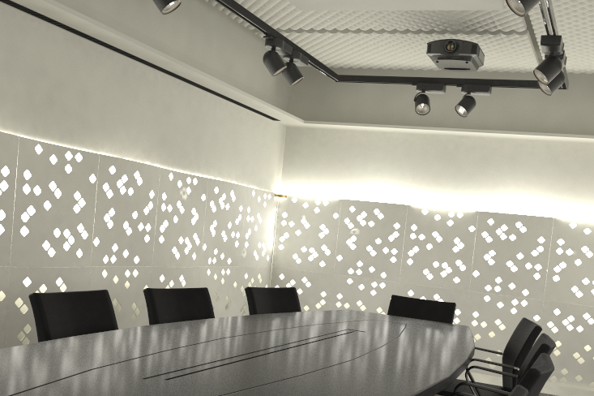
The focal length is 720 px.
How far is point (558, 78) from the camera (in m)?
3.43
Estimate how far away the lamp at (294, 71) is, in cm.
398.1
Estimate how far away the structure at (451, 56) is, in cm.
465.6
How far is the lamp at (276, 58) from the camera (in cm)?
377.0
